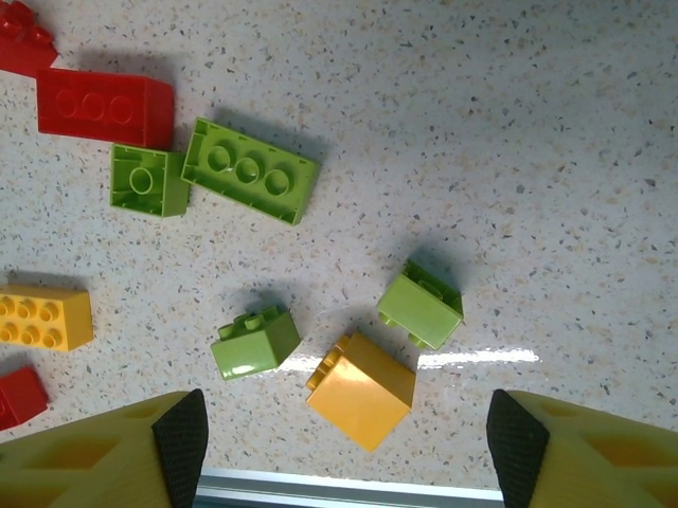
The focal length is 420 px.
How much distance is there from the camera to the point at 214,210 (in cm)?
21.9

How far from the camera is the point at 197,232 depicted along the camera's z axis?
0.22m

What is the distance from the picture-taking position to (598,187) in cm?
17.4

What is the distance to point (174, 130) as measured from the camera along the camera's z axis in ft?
0.71

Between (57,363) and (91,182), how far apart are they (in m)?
0.12

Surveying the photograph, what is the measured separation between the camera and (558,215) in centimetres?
18.0

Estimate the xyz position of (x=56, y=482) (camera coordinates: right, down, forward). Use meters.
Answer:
(-0.040, 0.031, 0.057)

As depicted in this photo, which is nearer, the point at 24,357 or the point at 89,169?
the point at 89,169

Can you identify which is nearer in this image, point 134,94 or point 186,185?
point 134,94

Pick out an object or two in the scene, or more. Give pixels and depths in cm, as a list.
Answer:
- yellow cube (360, 389): 18.4 cm

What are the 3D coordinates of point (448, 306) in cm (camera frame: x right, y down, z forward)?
(4.4, 2.0, 16.8)

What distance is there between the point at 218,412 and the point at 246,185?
0.14 meters

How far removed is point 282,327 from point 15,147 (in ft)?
0.64

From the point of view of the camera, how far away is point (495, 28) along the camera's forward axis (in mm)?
172

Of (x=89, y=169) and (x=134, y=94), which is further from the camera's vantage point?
(x=89, y=169)

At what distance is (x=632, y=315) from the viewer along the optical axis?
0.593 feet

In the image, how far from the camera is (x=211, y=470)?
25.6 centimetres

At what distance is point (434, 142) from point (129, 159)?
0.483 ft
